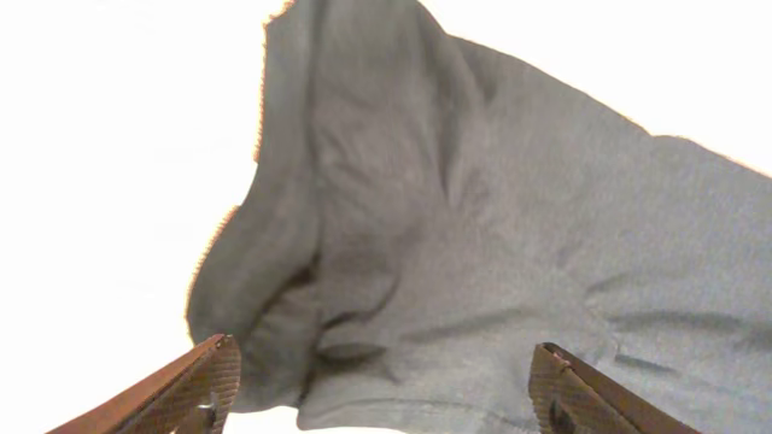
Depth-wise, along the approach, the grey garment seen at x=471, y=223 lies in front of the fingers by 13cm.
Horizontally, the grey garment is offset from the gripper to the right.
